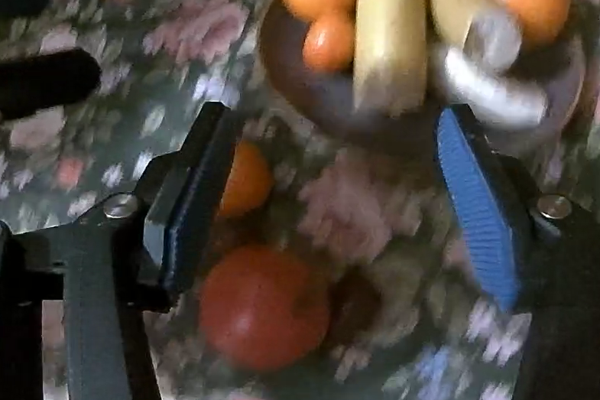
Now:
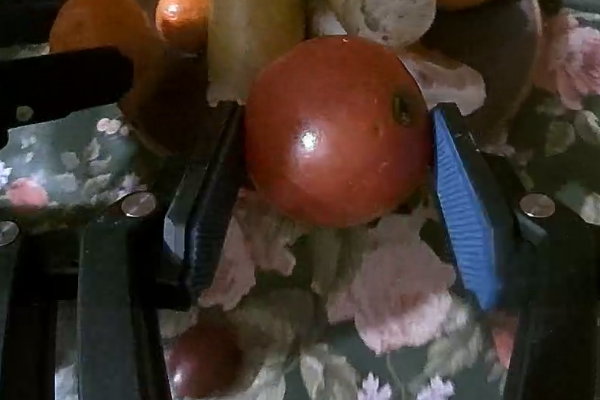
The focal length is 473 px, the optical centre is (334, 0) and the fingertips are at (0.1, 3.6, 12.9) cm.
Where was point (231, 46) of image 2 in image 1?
[378, 72]
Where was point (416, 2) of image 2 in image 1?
[509, 44]
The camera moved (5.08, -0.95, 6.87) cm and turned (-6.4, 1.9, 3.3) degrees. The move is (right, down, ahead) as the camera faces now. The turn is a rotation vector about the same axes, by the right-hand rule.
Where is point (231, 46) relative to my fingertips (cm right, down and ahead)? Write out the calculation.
Match in image 1: (378, 72)
Lens distortion: small
Without the rotation = (378, 72) rotated by (6.4, -1.9, -3.3) degrees = (364, 16)
Disparity in x = 364 - 231 = 133 px
Pixels from centre = 364 - 334 = 30 px
Depth = (focal length × move right - pixels from centre × move ahead) / disparity = (473 × 5.08 - 30 × 6.87) / 133 = (2402.84 - 206.1) / 133 = 2196.74 / 133 = 16.5 cm
Right of the camera = (x - centre x) × depth / focal length = (231 - 334) × 16.5 / 473 = -3.6 cm
Down from the camera = (y - centre y) × depth / focal length = (46 - 0) × 16.5 / 473 = 1.6 cm
Offset = (right, down, depth) - fingertips = (-3.6, 1.6, 16.5) - (0.1, 3.6, 12.9) = (-3.7, -2.0, 3.6) cm
Is that point where the fingertips would close? no
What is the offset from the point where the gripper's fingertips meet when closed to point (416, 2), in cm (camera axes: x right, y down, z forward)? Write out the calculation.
Match in image 1: (509, 44)
Lens distortion: too large to triangulate
Depth by eye ≈ 15.4 cm
Right of the camera = (x - centre x) × depth / focal length = (416 - 334) × 15.4 / 473 = 2.7 cm
Down from the camera = (y - centre y) × depth / focal length = (2 - 0) × 15.4 / 473 = 0.1 cm
Offset = (right, down, depth) - fingertips = (2.7, 0.1, 15.4) - (0.1, 3.6, 12.9) = (2.6, -3.5, 2.5) cm
Is that point where the fingertips would close? no
